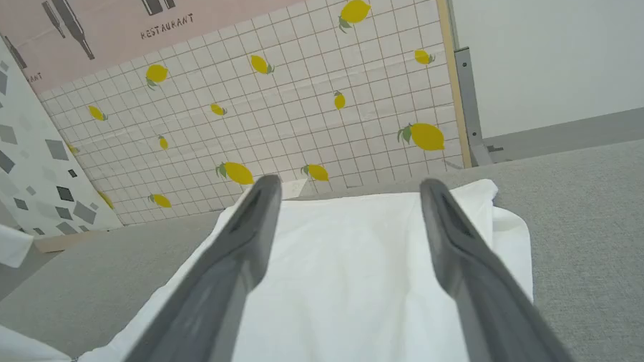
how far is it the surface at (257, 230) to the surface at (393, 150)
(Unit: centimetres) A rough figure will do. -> 90
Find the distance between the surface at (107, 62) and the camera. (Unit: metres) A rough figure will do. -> 1.01
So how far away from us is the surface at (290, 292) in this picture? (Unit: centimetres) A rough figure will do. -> 33
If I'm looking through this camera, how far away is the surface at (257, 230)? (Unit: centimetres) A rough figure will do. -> 9
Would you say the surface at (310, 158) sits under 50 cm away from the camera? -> no
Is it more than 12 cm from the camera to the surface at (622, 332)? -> yes
